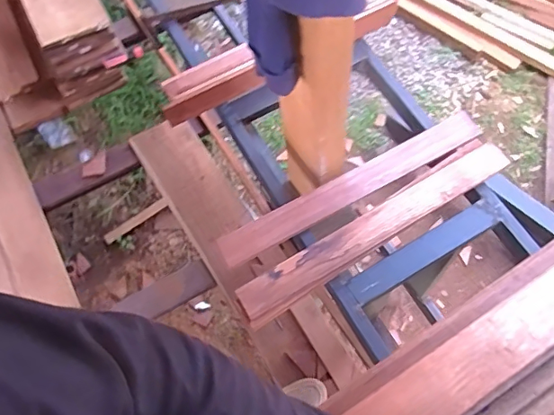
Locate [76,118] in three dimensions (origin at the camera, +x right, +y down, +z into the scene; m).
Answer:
(-0.946, -0.424, 2.421)

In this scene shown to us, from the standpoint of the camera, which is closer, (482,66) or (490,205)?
(490,205)

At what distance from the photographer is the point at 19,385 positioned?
0.237m

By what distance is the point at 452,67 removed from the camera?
8.090 ft

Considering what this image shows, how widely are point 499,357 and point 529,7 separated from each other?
2467 millimetres

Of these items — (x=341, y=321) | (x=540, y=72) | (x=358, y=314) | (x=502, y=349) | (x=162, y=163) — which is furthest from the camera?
(x=540, y=72)

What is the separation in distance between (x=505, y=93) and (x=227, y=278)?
1755 millimetres

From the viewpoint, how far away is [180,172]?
4.953 ft

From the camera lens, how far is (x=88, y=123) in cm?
245.3

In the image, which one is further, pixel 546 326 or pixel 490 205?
pixel 490 205

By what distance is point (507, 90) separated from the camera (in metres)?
2.391

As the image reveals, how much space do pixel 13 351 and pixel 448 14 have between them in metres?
2.720

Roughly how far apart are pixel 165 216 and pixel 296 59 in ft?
5.288

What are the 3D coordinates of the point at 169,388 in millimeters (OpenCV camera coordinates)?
(-67, 114, 319)

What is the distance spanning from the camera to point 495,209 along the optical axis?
996 millimetres

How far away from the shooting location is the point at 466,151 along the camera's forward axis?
1032 mm

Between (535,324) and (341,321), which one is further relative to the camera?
(341,321)

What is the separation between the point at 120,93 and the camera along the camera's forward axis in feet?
8.097

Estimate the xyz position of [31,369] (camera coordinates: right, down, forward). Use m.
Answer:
(-0.119, 0.079, 0.248)

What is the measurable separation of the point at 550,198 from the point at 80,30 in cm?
186.7

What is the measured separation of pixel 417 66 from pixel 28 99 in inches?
68.82

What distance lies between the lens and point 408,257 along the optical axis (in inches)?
38.30

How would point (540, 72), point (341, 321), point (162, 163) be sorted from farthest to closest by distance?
point (540, 72), point (162, 163), point (341, 321)
